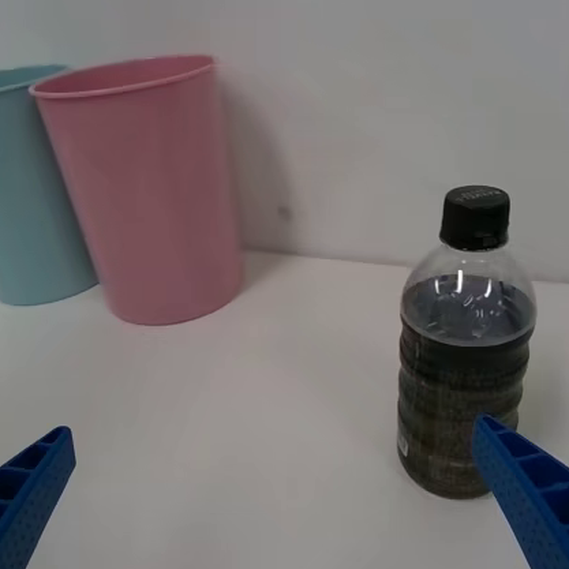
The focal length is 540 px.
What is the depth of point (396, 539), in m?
0.304
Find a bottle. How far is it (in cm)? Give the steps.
Pixel: (465, 347)
Endpoints: (400, 340), (529, 344)
Apparent size = sqrt((529 - 400)**2 + (344 - 340)**2) = 129 px
Actual size ~ 6.4 cm
Depth = focal length * actual size / apparent size = 540 * 6.4 / 129 = 26.8 cm
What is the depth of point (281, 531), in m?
0.316
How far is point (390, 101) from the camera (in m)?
0.491
